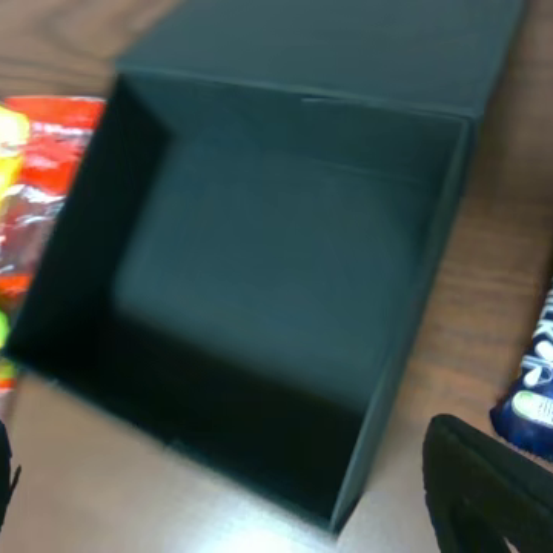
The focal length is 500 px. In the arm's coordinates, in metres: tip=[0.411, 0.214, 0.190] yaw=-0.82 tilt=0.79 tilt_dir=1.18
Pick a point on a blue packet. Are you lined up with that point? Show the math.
Blue packet: at (539, 415)
Going straight down, the gripper lands at: (350, 431)
Gap right in the picture ≈ 0.085 m
Gap up in the picture ≈ 0.009 m
Picture right, in the arm's axes = (cos(yaw), sin(yaw)) = (cos(-0.82), sin(-0.82)) = (0.682, -0.731)
Picture up, in the arm's axes = (-sin(yaw), cos(yaw)) = (0.731, 0.682)
Move = gap right × picture right + gap up × picture up = 0.085 × (0.682, -0.731) + 0.009 × (0.731, 0.682) = (0.065, -0.056) m
Target = tip + move = (0.411, 0.214) + (0.065, -0.056) = (0.476, 0.158) m
Length of the move = √(0.065² + (-0.056)²) = 0.086 m
Lined up (within 0.02 m)? 0.086 ≥ 0.02, so no
